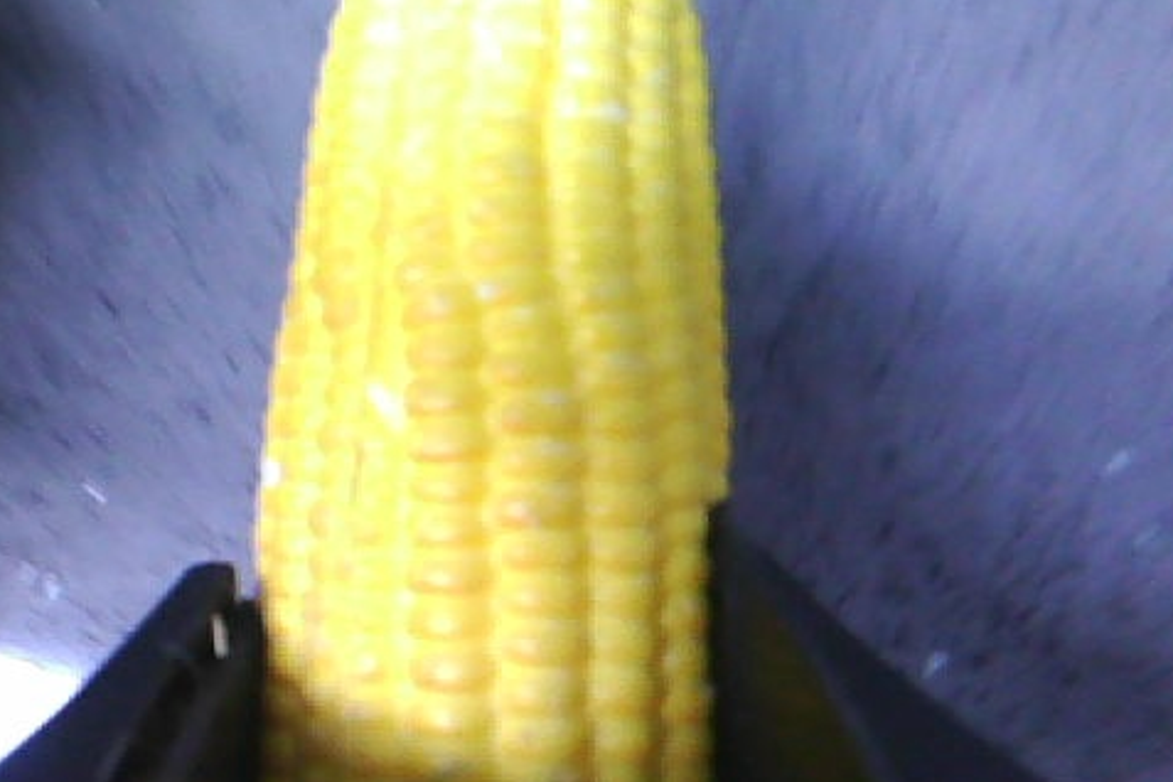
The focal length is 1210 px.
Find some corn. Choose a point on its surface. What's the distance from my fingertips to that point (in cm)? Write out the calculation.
Where the fingertips would meet: pixel (485, 647), depth ~ 11.7 cm
Corn: pixel (493, 466), depth ~ 9.5 cm
Forward = object depth - fingertip depth = 9.5 - 11.7 = -2.2 cm
Right of the fingertips ~ 0.0 cm
Down from the fingertips ~ -2.0 cm
Total distance = sqrt(forward**2 + right**2 + down**2) = sqrt((-2.2)**2 + 0.0**2 + (-2.0)**2) = 3.0 cm
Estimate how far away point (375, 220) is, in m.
0.11
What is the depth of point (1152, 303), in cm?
20.9
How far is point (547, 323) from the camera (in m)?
0.10
